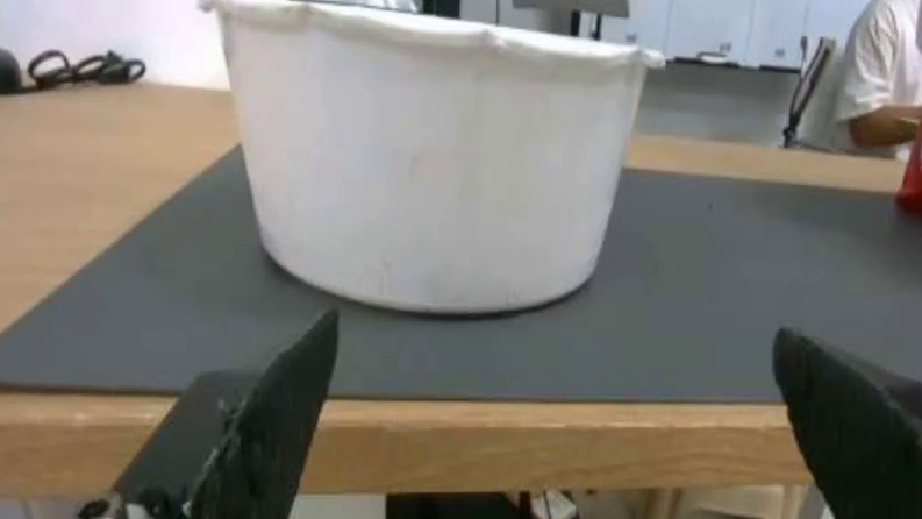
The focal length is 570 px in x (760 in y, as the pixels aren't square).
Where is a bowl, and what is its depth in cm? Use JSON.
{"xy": [430, 151], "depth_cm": 23.4}
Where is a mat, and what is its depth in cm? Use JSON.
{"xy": [697, 285], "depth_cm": 35.6}
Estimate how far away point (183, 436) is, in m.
0.09
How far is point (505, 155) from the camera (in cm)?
24.4
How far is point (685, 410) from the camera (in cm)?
24.8
